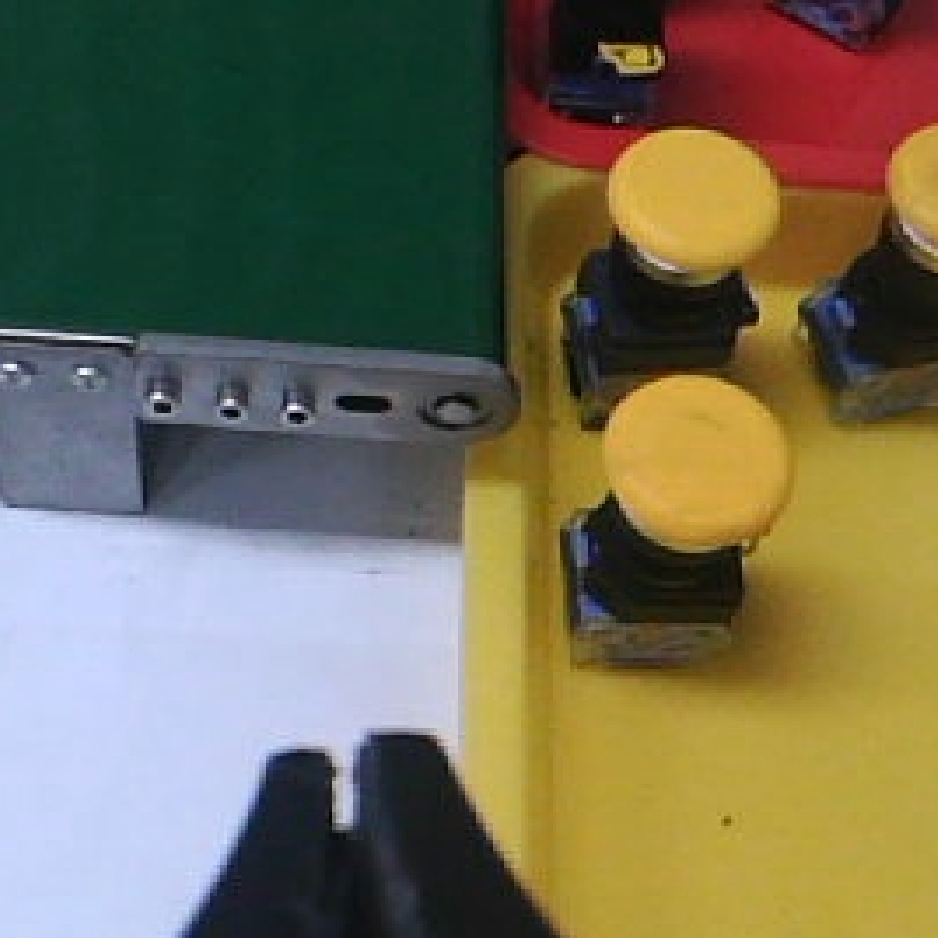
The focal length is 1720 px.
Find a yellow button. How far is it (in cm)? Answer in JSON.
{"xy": [691, 446], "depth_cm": 33.9}
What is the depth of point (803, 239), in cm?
44.6
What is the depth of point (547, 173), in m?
0.437
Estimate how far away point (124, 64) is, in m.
0.393
